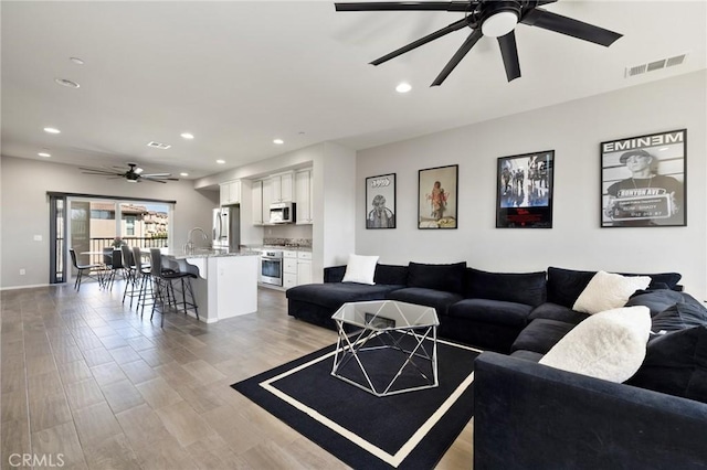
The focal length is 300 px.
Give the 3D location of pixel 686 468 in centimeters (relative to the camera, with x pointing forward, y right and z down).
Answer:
(100, 111, 78)

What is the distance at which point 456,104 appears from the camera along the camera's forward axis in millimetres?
3691

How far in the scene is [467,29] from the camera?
2307 mm

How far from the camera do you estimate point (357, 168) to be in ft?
19.2

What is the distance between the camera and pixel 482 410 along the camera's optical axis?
139 cm

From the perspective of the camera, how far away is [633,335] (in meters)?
1.21

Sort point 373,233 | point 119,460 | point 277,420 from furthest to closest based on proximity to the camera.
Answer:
point 373,233 > point 277,420 > point 119,460

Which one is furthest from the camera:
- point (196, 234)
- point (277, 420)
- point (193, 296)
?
point (196, 234)

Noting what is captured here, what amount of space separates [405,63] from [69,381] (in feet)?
13.1

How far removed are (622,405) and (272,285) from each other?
20.3 feet

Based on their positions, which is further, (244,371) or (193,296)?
(193,296)

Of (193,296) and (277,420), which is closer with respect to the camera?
(277,420)

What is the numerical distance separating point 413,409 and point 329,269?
296cm

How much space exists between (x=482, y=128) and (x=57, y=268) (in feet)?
30.1

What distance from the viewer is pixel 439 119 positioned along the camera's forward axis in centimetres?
422

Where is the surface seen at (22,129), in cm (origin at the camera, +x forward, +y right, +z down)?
(455, -501, -160)

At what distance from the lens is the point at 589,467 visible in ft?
3.75

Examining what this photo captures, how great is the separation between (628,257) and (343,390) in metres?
3.33

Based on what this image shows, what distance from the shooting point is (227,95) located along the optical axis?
11.4 ft

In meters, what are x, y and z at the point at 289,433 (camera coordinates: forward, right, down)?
(1.89, -0.40, 1.24)

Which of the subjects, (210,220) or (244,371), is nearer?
(244,371)

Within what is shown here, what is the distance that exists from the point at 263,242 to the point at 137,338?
14.2 ft

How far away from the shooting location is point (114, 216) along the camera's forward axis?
7777mm
